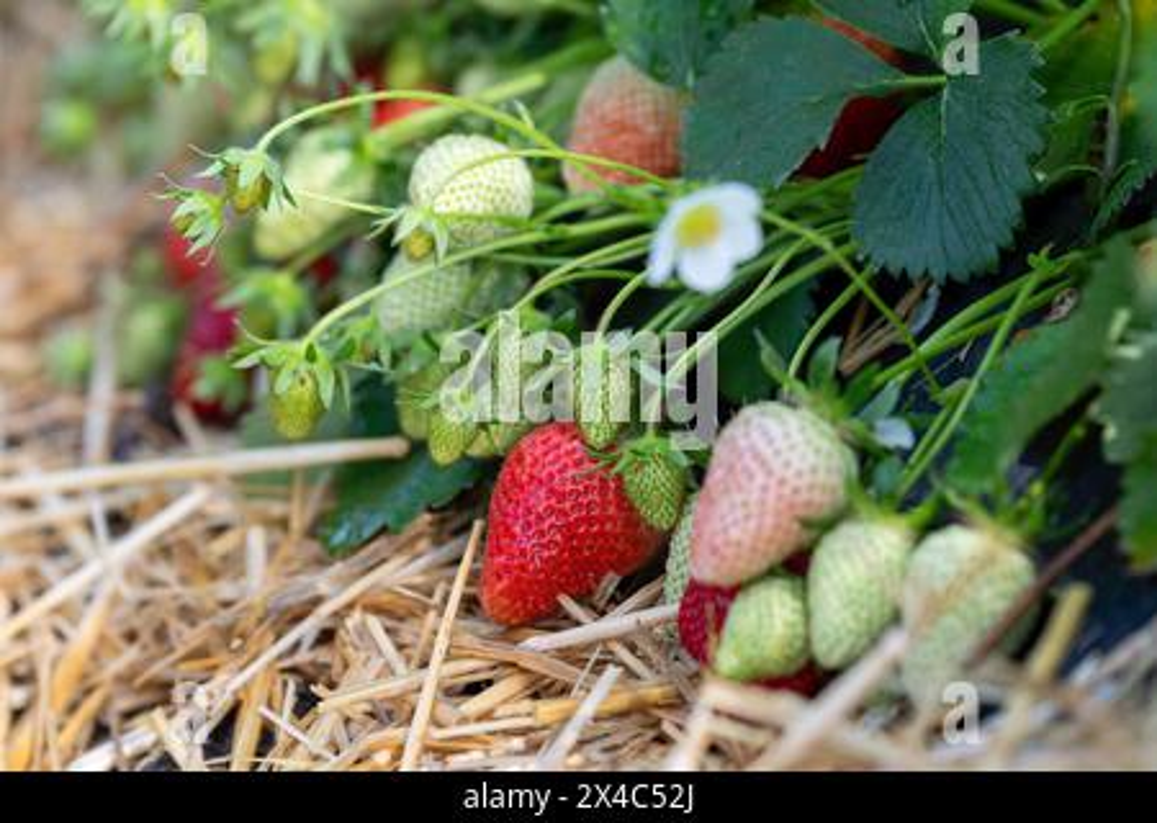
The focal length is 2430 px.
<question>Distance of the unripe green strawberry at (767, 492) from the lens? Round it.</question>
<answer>about 44 cm</answer>
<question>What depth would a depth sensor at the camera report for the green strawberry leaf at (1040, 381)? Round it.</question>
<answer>about 44 cm</answer>
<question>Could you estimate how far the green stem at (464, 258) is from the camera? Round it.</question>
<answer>about 51 cm</answer>
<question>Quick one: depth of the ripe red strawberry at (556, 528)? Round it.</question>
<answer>about 50 cm</answer>
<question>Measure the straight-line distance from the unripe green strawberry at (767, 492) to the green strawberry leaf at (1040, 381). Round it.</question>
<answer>about 5 cm</answer>
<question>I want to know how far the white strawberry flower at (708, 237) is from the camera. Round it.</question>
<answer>about 44 cm</answer>
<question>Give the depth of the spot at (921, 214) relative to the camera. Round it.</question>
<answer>about 50 cm</answer>
